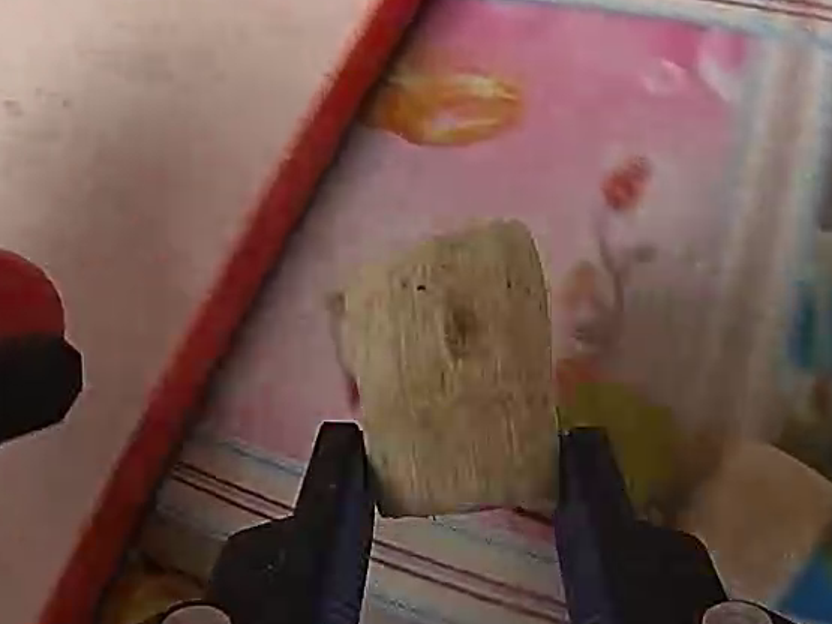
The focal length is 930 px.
In camera coordinates, the beige spongy block @ column 444, row 330 has a depth of 11.3 centimeters.
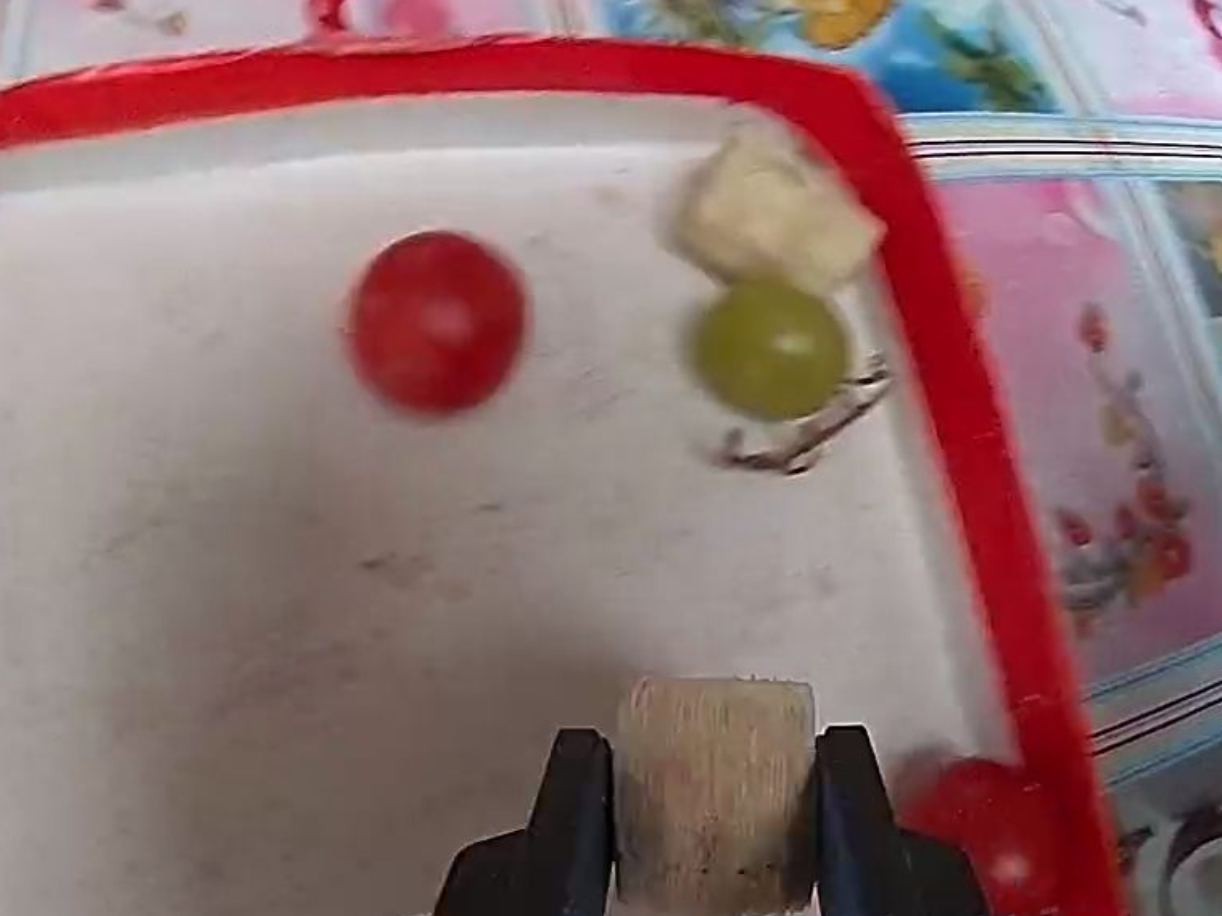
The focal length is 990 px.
In camera coordinates, the shiny red tomato @ column 438, row 305 has a depth of 15.6 centimeters.
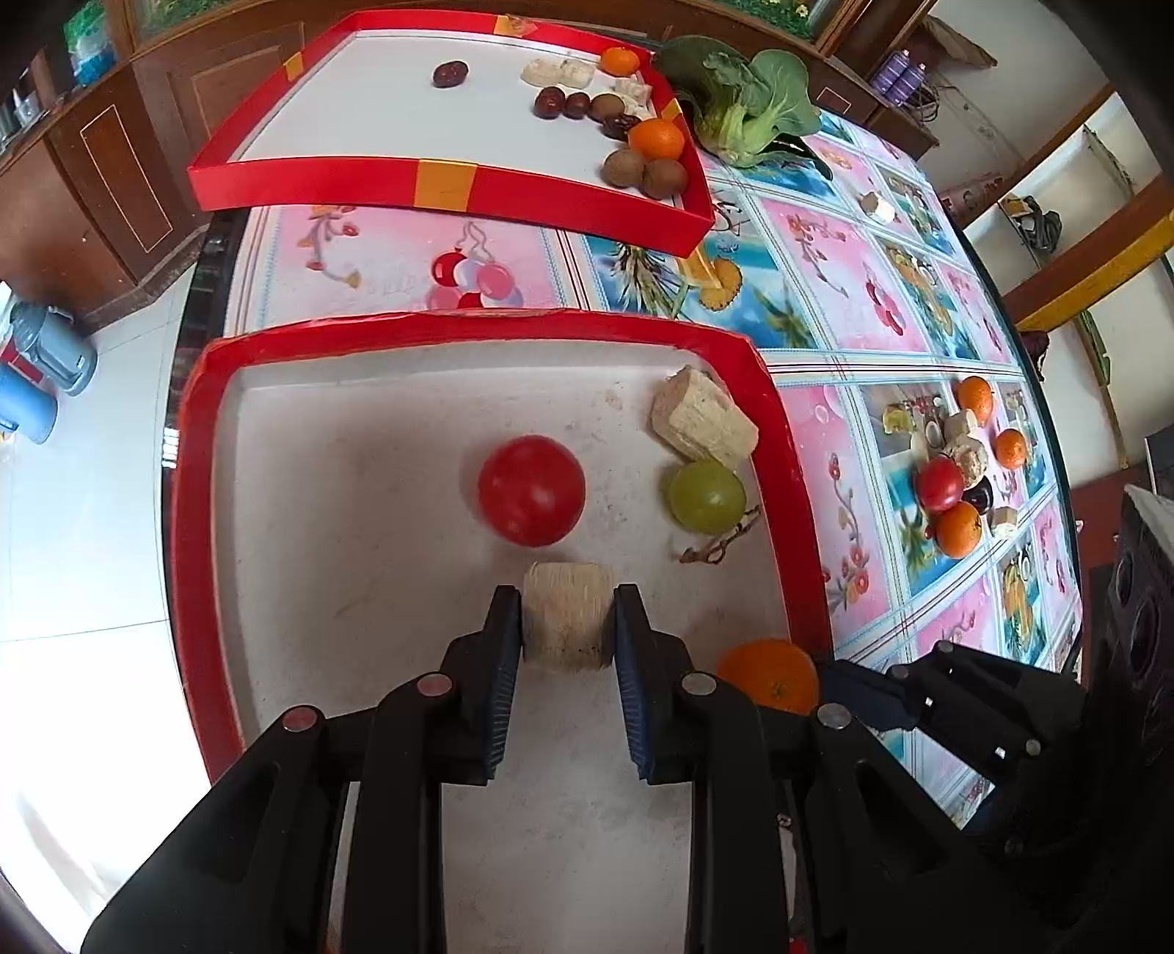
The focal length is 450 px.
In camera coordinates, the rough beige cut chunk @ column 698, row 419 has a depth of 15.0 centimeters.
